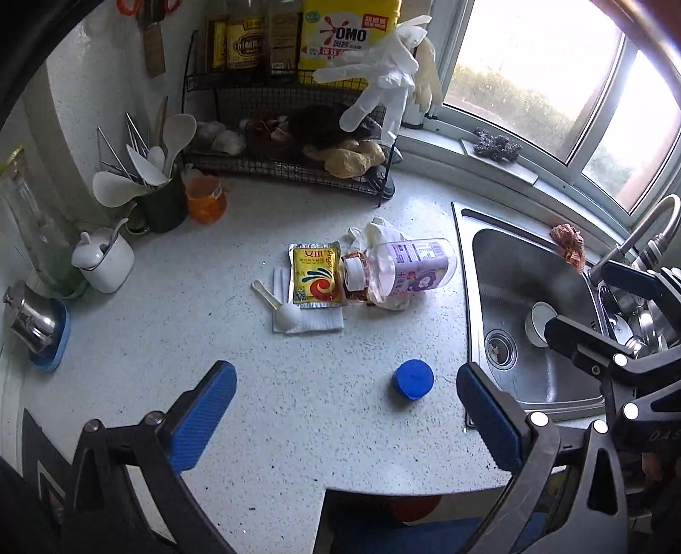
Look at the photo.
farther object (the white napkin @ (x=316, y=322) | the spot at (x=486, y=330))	spot at (x=486, y=330)
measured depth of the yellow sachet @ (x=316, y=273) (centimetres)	32
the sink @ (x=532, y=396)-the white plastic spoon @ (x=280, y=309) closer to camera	white plastic spoon
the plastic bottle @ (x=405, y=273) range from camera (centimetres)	28
